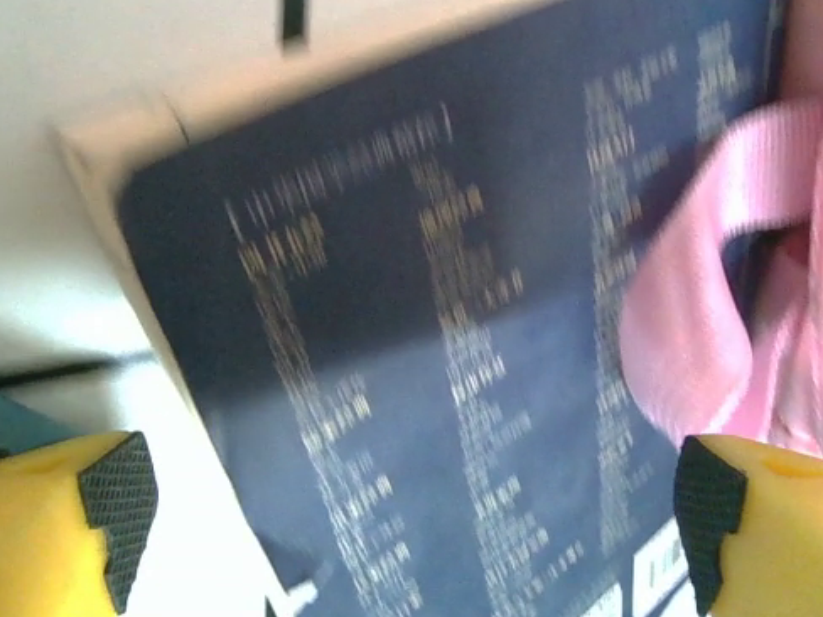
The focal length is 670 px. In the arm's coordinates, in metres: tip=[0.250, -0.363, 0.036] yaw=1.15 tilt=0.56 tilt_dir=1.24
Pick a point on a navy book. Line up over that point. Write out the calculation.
Navy book: pixel (383, 265)
Where the gripper would land: (369, 417)
Offset right in the picture ≈ 0.004 m
Offset up in the picture ≈ 0.025 m
Picture right, in the arm's axes = (cos(yaw), sin(yaw)) = (cos(1.15), sin(1.15)) = (0.408, 0.913)
Picture up, in the arm's axes = (-sin(yaw), cos(yaw)) = (-0.913, 0.408)
Move = offset right × picture right + offset up × picture up = 0.004 × (0.408, 0.913) + 0.025 × (-0.913, 0.408) = (-0.021, 0.014) m
New position = tip + move = (0.250, -0.363) + (-0.021, 0.014) = (0.229, -0.349) m
Length of the move = √((-0.021)² + 0.014²) = 0.025 m
Lined up to begin with (within 0.02 m)? 0.025 ≥ 0.02, so no
